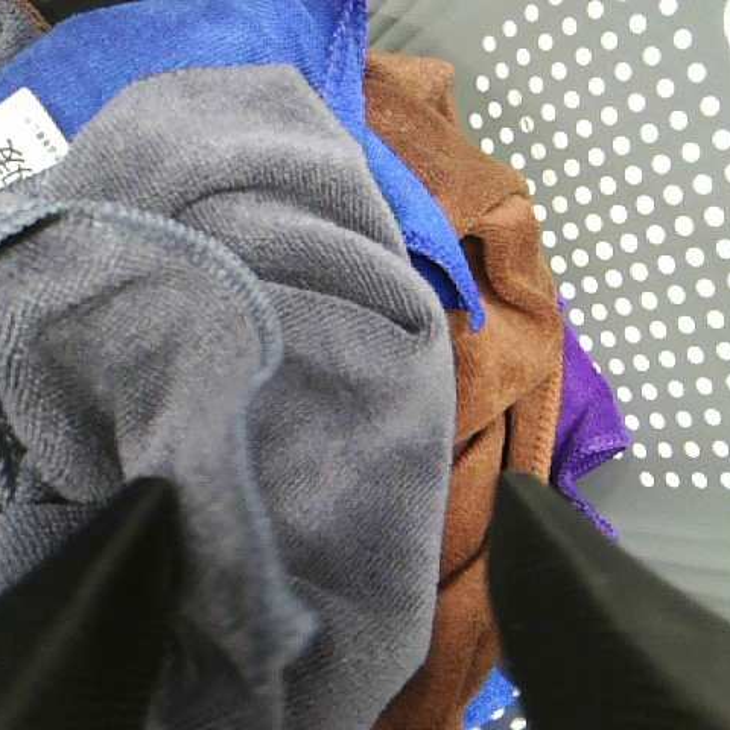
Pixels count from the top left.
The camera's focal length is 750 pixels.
Relative to the hand, does the brown cloth at column 510, row 364 fall on the left or right?
Answer:
right
how far is the blue cloth at column 98, row 52 in front of gripper along the direction its pointing
(Unit: inches) Leave out the unit.
Answer:
3.6
Left/right offset of the blue cloth at column 98, row 52 with respect to the end effector? (Unit: inches)
Answer:
left: 2.1
how far till the fingertips are even with the brown cloth at column 510, row 364
(Unit: inches) Leave out the unit.
Answer:
3.7
Say whether the arm needs to shift left or right to align with the grey perforated basket at column 615, row 99.
Answer:
right
What distance along the pointing axis separates the jaws from the grey perforated basket at column 615, row 99? (Unit: inches) Leave out the unit.
Answer:
5.7
